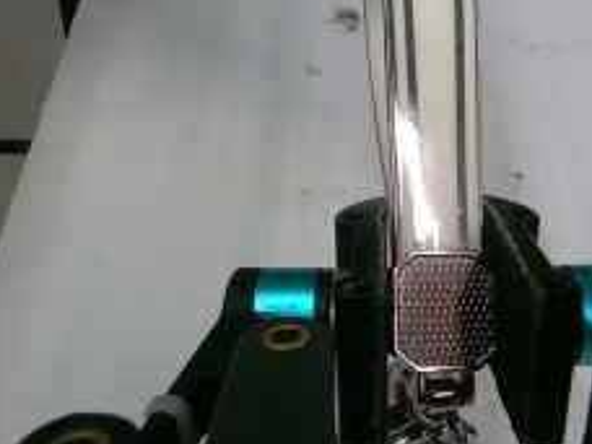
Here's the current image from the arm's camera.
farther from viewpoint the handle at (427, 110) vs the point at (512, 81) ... point at (512, 81)
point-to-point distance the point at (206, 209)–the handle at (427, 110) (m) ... 0.219
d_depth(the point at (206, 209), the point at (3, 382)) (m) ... 0.047
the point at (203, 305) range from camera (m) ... 0.260
